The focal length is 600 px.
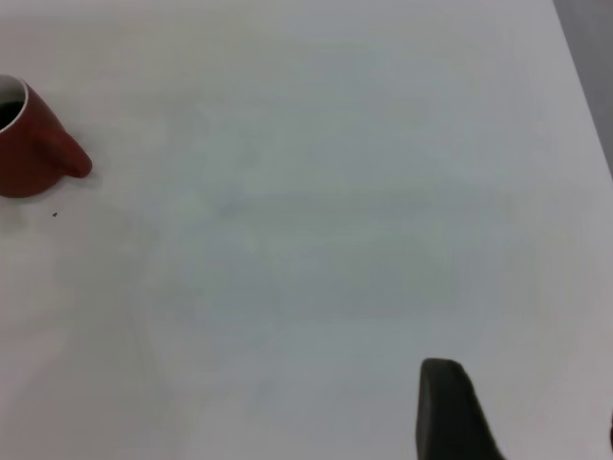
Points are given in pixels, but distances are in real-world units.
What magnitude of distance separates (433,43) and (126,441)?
1.273 ft

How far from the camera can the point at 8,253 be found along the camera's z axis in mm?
424

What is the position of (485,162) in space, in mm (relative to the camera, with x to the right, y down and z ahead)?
(134, -51, 453)

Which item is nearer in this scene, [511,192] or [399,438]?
[399,438]

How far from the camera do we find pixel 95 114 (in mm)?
481

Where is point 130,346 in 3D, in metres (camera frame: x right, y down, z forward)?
(-0.114, 0.076, 0.388)

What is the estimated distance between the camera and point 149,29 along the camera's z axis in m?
0.52

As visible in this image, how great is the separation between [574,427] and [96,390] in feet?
0.96

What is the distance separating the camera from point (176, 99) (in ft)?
1.59

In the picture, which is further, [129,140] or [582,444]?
[129,140]

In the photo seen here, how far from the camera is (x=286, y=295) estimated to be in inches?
15.91

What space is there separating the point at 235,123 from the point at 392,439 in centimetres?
26.4

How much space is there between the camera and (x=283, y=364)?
0.38 m

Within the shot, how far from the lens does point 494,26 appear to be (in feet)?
1.70

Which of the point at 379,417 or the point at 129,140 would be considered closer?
the point at 379,417

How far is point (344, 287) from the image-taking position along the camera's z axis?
0.41 meters

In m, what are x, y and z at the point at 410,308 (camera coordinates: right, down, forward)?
(0.069, 0.052, 0.398)

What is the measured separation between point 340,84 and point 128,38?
188 millimetres

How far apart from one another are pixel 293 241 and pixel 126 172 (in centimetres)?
14.1

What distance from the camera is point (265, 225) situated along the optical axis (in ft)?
1.41

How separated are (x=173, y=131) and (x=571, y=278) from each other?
31.0cm
